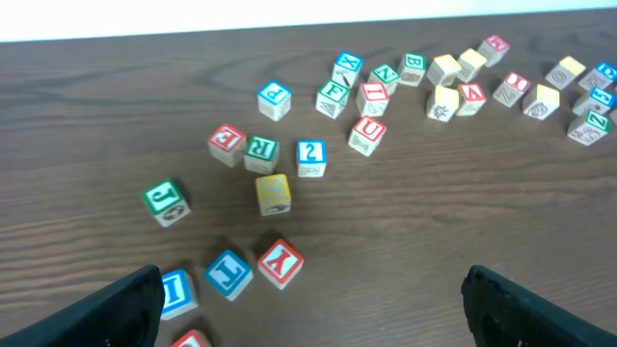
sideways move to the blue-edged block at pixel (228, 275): left by 7.0 cm
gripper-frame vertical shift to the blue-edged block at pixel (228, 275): down by 12.4 cm
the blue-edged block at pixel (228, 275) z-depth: 26.8 cm
